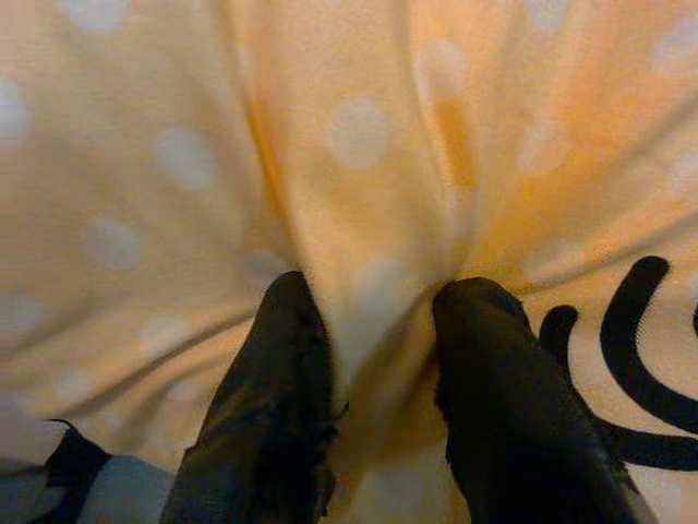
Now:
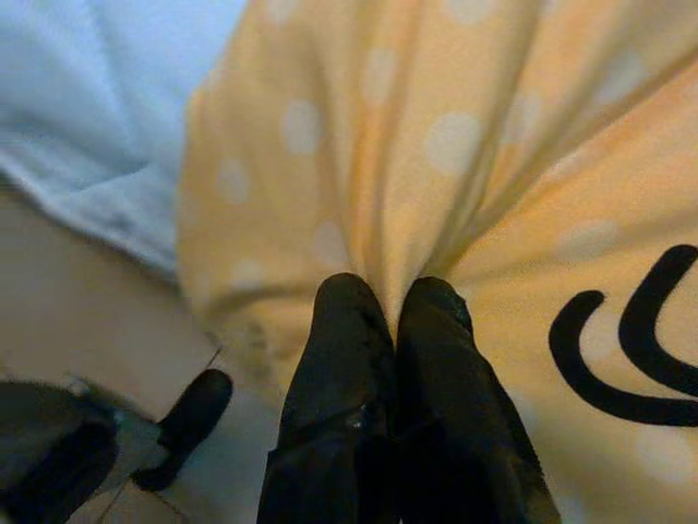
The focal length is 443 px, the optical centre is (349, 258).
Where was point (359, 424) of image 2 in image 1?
on the gripper
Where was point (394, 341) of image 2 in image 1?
on the gripper
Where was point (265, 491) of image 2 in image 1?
on the gripper
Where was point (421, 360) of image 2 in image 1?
on the gripper
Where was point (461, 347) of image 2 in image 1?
on the gripper
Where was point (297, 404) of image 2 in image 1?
on the gripper
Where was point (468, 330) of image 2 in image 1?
on the gripper
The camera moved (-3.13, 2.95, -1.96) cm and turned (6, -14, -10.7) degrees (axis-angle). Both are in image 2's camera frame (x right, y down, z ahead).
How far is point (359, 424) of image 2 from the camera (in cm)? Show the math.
In image 1: it moves with the camera, so can't triangulate
Depth by eye ≈ 5.7 cm
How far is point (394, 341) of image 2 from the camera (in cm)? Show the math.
In image 1: it moves with the camera, so can't triangulate
Depth by eye ≈ 7.8 cm
